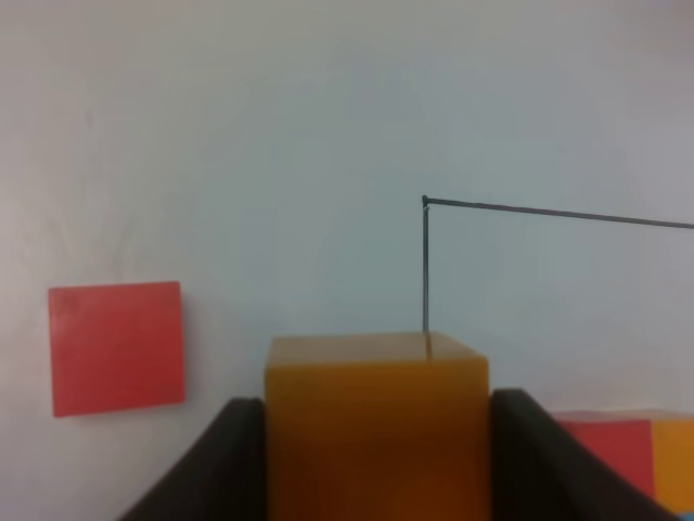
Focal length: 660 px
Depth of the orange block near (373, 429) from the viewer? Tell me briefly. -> Along the camera's viewing axis, the orange block near (373, 429) is 12.6 centimeters out.
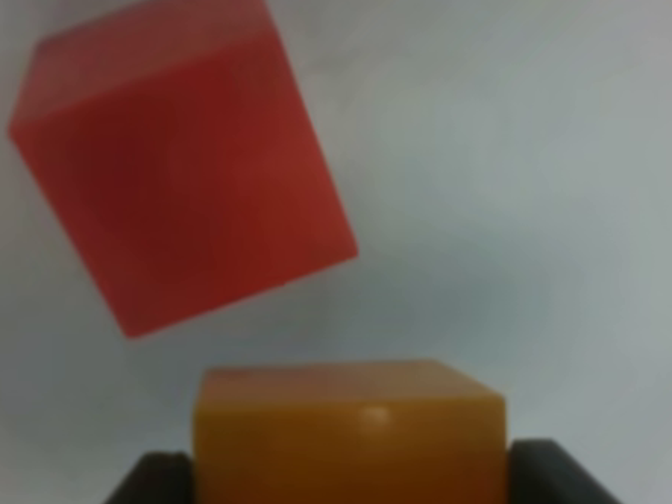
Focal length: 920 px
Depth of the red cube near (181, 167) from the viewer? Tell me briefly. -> Along the camera's viewing axis, the red cube near (181, 167) is 13.3 centimeters out.
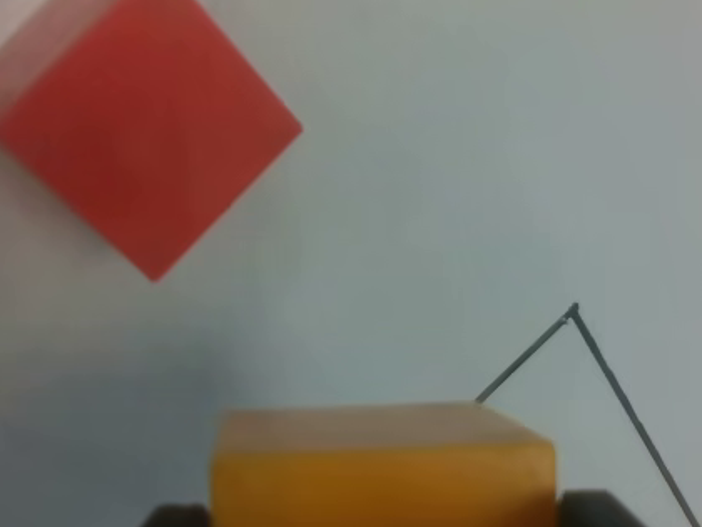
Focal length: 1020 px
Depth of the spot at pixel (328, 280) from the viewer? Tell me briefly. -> Along the camera's viewing axis, the spot at pixel (328, 280) is 24.9 centimeters out.
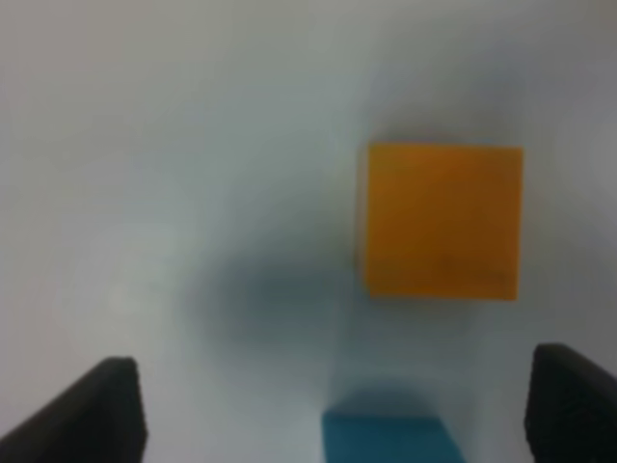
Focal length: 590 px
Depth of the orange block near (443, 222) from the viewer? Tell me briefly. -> Along the camera's viewing axis, the orange block near (443, 222) is 15.3 centimeters out.
